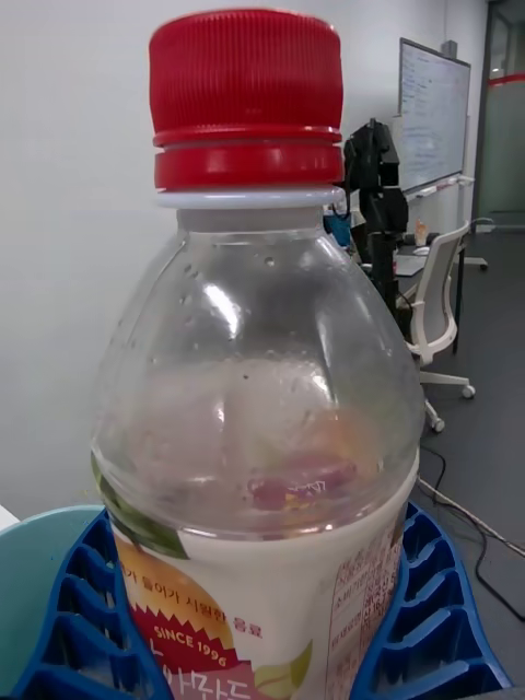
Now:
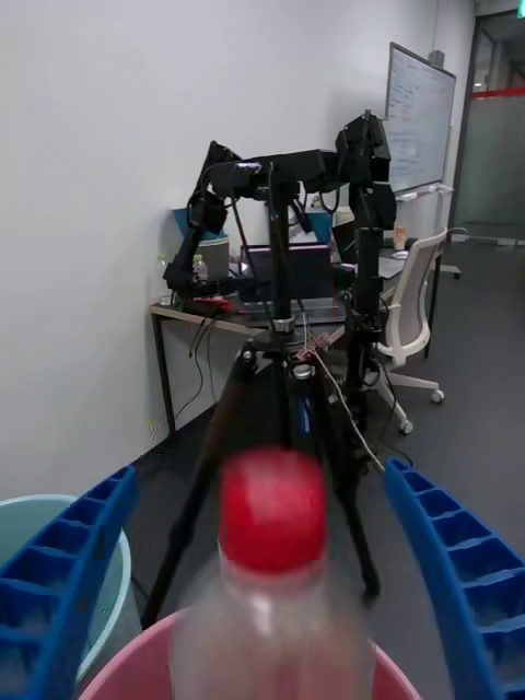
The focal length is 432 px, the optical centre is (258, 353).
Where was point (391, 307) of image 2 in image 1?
[414, 305]
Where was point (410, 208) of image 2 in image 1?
[431, 202]
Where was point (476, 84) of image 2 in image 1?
[493, 70]
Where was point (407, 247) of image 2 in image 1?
[428, 243]
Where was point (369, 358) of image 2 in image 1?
moved
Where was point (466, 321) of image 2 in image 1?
[495, 313]
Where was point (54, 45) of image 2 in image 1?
[72, 76]
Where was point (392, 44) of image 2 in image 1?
[401, 39]
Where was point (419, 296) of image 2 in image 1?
[443, 292]
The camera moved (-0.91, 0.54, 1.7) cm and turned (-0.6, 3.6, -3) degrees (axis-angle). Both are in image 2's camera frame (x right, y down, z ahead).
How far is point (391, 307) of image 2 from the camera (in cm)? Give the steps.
In image 1: (414, 305)
Lens distortion: small
Without the rotation = (414, 305) rotated by (0.6, -3.6, 3) degrees = (386, 309)
Shift in x = 386 − 391 = -5 px, too small to triangulate
Depth by eye ≈ 188.3 cm
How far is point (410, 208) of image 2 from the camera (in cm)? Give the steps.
In image 1: (431, 202)
Lens distortion: small
Without the rotation = (431, 202) rotated by (0.6, -3.6, 3) degrees = (408, 209)
Shift in x = 408 − 410 = -2 px, too small to triangulate
Depth by eye ≈ 362.8 cm
